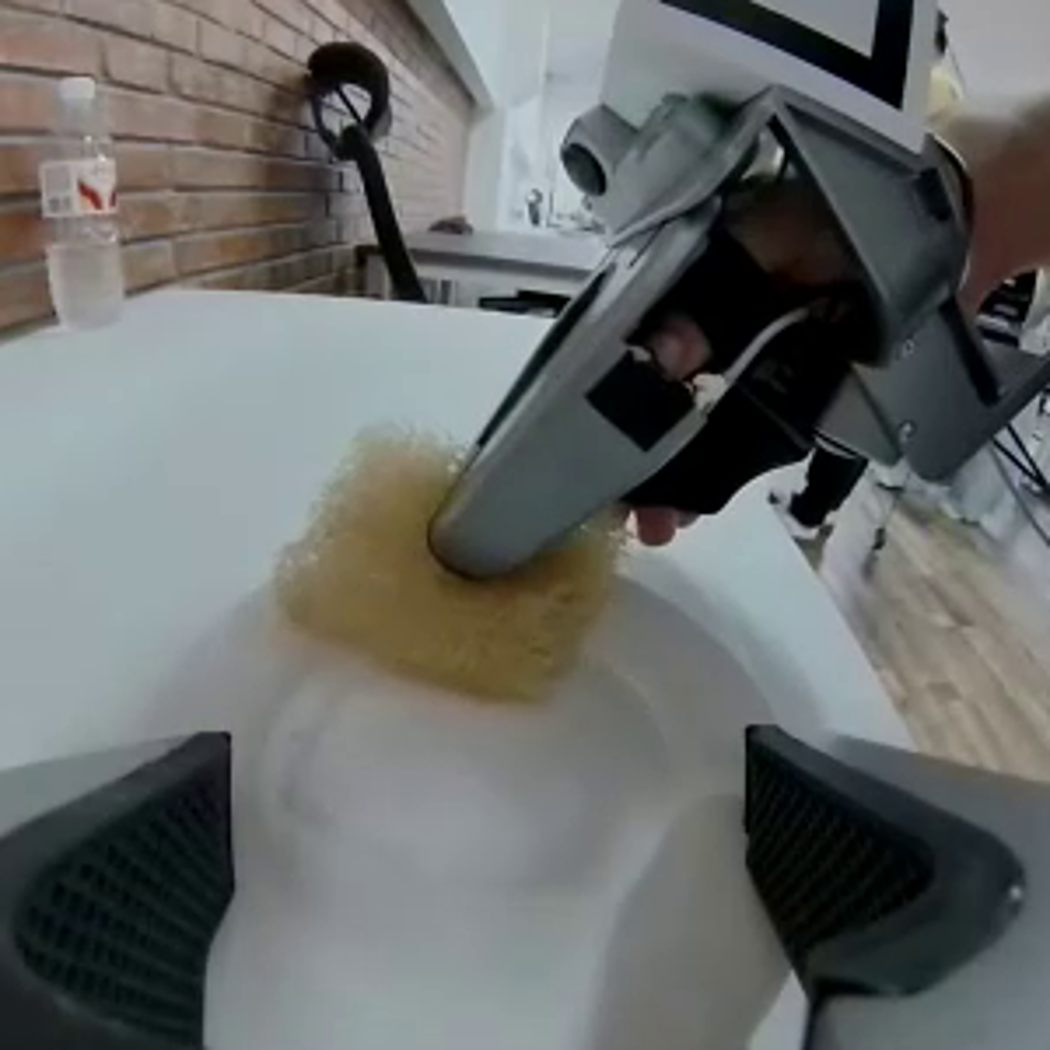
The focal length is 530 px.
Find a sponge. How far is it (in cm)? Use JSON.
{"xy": [365, 582], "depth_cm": 14.7}
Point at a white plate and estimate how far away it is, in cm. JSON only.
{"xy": [495, 936], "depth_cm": 8.2}
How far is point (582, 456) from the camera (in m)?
0.130
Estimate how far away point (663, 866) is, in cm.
9.6
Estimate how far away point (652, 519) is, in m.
0.170
